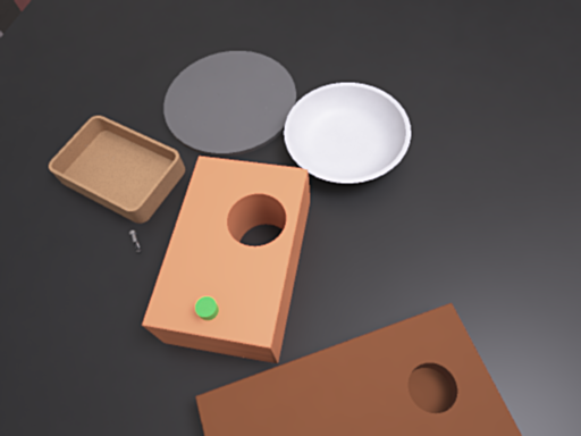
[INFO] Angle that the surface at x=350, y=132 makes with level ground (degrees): 0
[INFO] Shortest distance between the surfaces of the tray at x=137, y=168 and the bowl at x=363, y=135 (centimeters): 7
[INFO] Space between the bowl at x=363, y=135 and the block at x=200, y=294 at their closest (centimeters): 1
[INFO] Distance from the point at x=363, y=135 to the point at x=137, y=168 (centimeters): 17
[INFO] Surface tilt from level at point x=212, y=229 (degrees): 0
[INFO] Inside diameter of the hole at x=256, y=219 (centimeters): 4
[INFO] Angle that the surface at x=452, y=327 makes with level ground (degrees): 0
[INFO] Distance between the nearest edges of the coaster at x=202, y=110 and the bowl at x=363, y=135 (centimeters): 1
